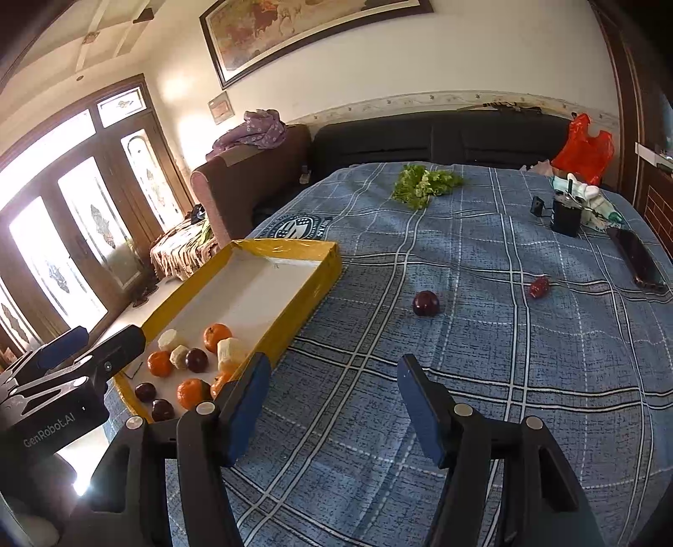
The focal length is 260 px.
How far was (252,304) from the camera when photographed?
0.353 m

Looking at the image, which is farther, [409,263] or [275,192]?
[275,192]

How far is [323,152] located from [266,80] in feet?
3.009

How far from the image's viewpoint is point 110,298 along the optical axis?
7.061ft

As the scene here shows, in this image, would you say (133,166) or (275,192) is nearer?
(275,192)

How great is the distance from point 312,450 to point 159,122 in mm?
3789

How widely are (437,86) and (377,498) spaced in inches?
72.75

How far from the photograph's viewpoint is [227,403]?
0.271 ft

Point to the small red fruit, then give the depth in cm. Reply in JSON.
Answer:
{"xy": [538, 287], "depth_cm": 22.5}

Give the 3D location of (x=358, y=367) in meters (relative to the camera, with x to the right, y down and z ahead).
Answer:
(0.025, 0.073, 0.236)

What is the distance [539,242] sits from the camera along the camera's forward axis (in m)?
0.276

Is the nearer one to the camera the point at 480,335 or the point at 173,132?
the point at 480,335

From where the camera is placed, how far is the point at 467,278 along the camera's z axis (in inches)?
10.95

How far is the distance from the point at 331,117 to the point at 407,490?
2.047 meters

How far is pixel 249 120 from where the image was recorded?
124.9 cm

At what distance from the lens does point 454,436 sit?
6.2 cm

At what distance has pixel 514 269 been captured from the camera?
266 mm

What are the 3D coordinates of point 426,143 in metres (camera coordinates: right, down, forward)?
(0.538, -0.847, 1.241)
